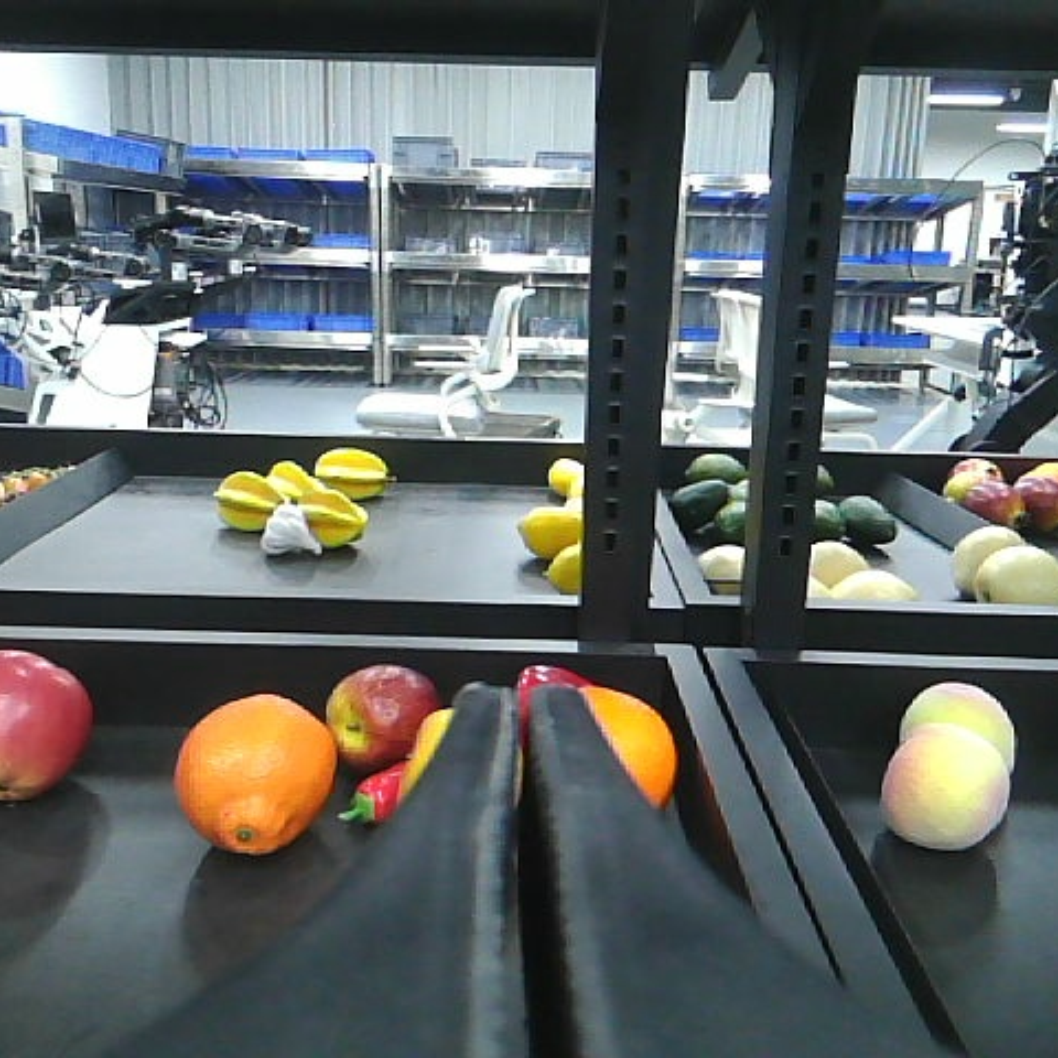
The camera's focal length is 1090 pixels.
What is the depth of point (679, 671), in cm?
78.7
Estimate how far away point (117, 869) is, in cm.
64.4
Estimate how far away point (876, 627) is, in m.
0.90
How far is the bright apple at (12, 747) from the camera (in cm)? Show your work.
True size ≈ 9.3 cm
Opposite edges: (12, 651), (12, 799)
Size in pixels = 799 - 651 = 148 px
Depth = focal length × true size / size in pixels = 1090 × 9.3 / 148 = 68.5 cm
